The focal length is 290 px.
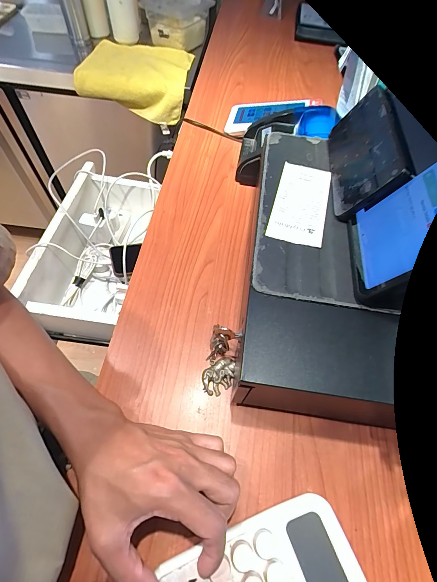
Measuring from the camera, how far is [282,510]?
243mm

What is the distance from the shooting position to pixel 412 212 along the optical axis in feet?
0.779

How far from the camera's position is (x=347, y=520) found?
0.257m

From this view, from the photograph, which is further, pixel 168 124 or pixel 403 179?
pixel 168 124

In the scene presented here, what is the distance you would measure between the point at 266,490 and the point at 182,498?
0.098 meters

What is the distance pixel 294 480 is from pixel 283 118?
1.605ft

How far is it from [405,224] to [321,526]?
254mm

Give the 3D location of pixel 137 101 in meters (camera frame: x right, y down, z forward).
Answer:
(-0.222, -0.515, 0.792)

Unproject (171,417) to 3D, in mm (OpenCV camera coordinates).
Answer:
(-47, 127, 292)

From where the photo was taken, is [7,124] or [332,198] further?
[7,124]

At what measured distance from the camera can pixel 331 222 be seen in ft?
1.015

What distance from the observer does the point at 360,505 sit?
26.3cm

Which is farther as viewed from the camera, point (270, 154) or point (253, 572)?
point (270, 154)

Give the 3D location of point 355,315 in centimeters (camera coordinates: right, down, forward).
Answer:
(12.0, 2.1, 25.6)

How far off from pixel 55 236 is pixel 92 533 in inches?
21.60

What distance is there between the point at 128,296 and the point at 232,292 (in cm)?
13.1

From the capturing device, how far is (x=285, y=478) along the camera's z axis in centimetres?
27.0

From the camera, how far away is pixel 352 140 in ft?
1.099

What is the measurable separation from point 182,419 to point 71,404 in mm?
104

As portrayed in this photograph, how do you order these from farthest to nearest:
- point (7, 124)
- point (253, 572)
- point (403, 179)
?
point (7, 124) > point (403, 179) > point (253, 572)

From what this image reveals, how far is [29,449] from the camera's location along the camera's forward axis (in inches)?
8.00

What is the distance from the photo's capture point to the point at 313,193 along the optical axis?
328mm

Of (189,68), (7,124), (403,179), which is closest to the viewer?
(403,179)
